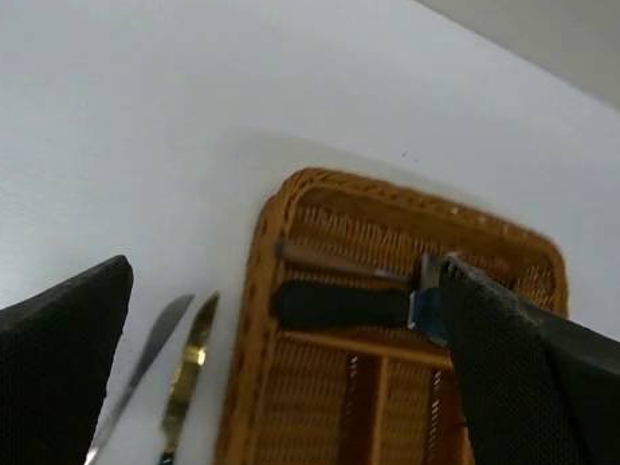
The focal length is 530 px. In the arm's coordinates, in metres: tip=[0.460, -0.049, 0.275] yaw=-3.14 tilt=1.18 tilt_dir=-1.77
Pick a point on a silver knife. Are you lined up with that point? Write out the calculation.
Silver knife: at (164, 326)
Spot straight below the gripper: (136, 310)
Error right in the picture ≈ 0.020 m
Error up in the picture ≈ -0.011 m
Picture right, in the arm's axes = (cos(yaw), sin(yaw)) = (cos(-3.14), sin(-3.14)) = (-1.000, -0.002)
Picture up, in the arm's axes = (-sin(yaw), cos(yaw)) = (0.002, -1.000)
Move = error right * picture right + error up * picture up = 0.020 * (-1.000, -0.002) + (-0.011) * (0.002, -1.000) = (-0.020, 0.011) m
Goal = tip + move = (0.460, -0.049) + (-0.020, 0.011) = (0.440, -0.038) m
Length of the move = sqrt((-0.020)^2 + 0.011^2) = 0.023 m
Lined up (within 0.02 m)? 0.023 >= 0.02, so no
